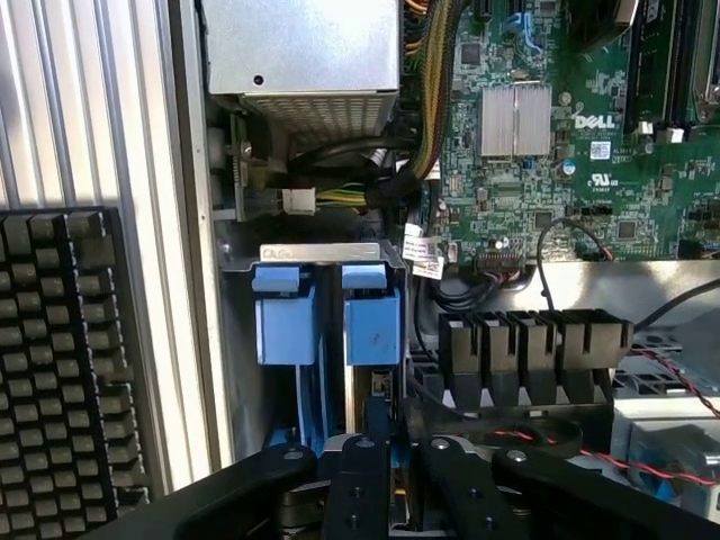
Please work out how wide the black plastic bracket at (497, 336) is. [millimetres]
20 mm or so.

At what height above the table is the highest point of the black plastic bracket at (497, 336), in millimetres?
It reaches 96 mm.

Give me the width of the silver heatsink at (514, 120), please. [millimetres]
I'd estimate 44 mm.

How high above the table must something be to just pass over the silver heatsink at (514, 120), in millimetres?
Its top is 21 mm up.

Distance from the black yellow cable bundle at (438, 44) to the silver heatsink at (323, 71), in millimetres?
86 mm

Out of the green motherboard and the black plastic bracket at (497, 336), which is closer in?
It's the black plastic bracket.

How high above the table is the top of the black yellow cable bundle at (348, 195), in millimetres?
It reaches 94 mm.

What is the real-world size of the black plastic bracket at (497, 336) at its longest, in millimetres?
51 mm, roughly.

